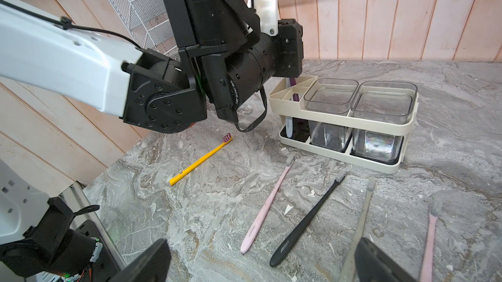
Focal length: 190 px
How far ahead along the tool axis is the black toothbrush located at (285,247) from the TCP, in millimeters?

About 128 mm

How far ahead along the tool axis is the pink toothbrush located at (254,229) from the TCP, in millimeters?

About 161 mm

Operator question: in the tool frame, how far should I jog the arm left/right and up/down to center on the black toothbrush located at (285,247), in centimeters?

3.0 cm to the right; 17.3 cm down

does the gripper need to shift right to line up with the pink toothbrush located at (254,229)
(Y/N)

N

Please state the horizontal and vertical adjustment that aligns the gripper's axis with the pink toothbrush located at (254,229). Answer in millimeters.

17 mm to the left; 178 mm down

